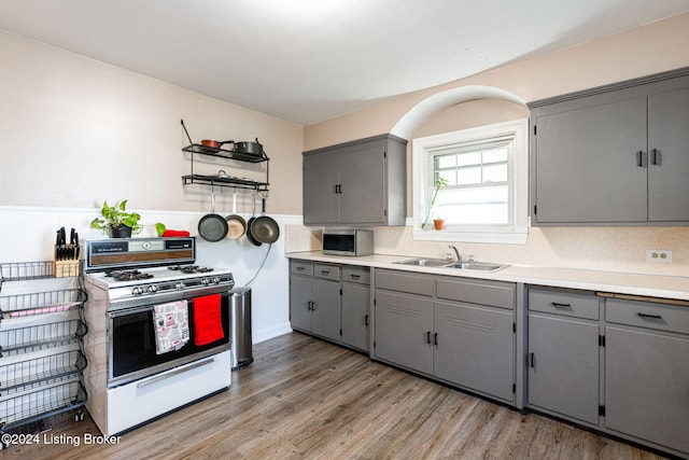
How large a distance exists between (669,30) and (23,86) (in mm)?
4202

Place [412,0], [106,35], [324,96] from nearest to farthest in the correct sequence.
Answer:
1. [412,0]
2. [106,35]
3. [324,96]

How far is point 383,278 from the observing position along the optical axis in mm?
3002

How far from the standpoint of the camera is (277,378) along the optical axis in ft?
9.12

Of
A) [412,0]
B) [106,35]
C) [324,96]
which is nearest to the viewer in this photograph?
[412,0]

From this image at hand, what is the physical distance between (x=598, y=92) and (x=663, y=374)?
1745 mm

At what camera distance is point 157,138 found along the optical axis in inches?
115

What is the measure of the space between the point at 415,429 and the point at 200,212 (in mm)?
2562

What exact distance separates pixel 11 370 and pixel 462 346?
10.1 ft

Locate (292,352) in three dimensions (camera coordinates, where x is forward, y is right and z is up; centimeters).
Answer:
(331, -52, -122)

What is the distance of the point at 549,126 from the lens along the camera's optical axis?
2.40 metres

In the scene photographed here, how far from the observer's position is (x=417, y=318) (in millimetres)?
2783

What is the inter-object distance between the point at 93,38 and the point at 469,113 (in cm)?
304

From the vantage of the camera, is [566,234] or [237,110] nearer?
[566,234]

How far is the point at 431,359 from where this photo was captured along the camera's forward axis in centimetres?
270

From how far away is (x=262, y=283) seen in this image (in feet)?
12.0

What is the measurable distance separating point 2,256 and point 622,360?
387 centimetres

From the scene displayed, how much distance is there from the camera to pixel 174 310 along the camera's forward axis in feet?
7.29

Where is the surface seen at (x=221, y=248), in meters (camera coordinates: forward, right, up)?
(3.31, -1.22, -0.18)

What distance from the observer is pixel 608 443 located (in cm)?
196

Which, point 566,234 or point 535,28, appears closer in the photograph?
point 535,28

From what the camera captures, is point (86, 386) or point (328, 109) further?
point (328, 109)

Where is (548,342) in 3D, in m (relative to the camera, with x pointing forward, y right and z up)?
(2.19, 1.34, -0.73)
